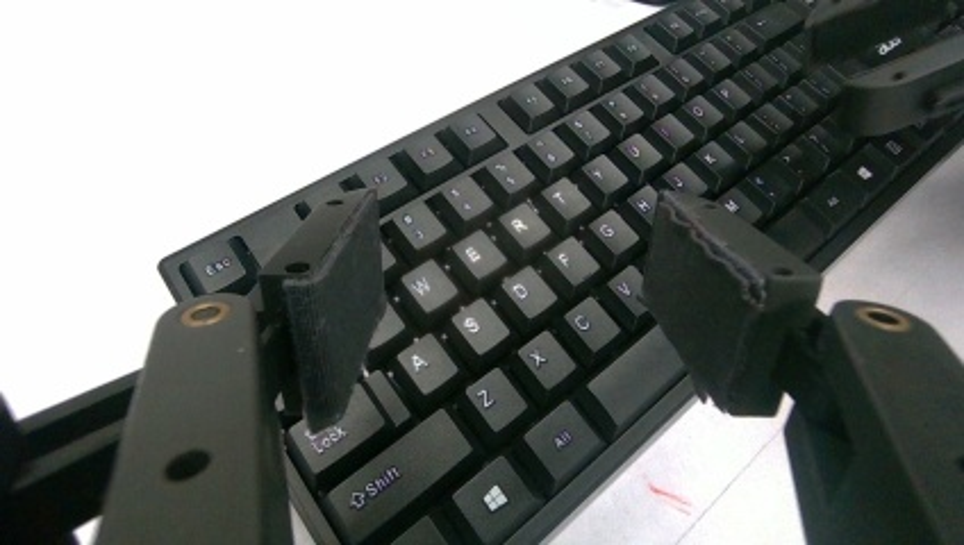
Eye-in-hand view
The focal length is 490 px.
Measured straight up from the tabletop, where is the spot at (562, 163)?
2.2 cm.
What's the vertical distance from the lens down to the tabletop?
15.4 cm.
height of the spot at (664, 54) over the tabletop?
1.9 cm.
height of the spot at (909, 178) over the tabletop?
1.6 cm.
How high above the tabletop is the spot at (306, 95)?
0.0 cm.
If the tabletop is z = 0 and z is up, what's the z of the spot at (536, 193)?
1.7 cm.
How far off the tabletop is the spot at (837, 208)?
1.9 cm.
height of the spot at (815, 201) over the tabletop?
1.9 cm.
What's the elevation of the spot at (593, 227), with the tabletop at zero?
2.1 cm.
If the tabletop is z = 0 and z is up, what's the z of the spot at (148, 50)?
0.0 cm.
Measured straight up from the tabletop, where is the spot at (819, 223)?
1.7 cm.
